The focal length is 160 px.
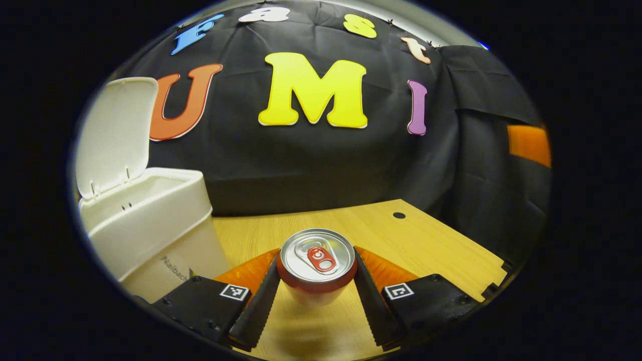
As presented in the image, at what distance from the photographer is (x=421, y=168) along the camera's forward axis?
0.607 metres

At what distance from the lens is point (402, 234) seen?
0.433 m

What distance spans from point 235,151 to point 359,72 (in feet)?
1.662

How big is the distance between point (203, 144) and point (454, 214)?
1165 millimetres

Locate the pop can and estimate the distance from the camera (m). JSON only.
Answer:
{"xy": [317, 258], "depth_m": 0.111}

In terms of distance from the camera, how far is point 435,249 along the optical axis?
0.340 meters

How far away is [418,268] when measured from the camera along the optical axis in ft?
0.936

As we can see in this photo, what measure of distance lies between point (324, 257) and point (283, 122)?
41.5 centimetres

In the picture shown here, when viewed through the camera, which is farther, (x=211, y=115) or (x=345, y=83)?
(x=345, y=83)

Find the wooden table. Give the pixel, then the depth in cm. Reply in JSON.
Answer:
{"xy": [426, 245], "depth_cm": 36.3}

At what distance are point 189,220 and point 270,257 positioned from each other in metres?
0.086

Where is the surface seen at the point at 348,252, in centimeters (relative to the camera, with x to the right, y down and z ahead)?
(2.3, 6.3, 11.8)

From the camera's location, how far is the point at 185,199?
0.103 metres

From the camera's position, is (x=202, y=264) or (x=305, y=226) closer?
(x=202, y=264)

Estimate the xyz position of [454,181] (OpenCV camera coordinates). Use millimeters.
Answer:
(667, -15, 588)

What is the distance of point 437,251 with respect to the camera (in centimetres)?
33.1

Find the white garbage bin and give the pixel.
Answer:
(150, 225)

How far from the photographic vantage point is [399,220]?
0.508 meters

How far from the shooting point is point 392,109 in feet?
1.635

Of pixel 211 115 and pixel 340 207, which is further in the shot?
pixel 340 207
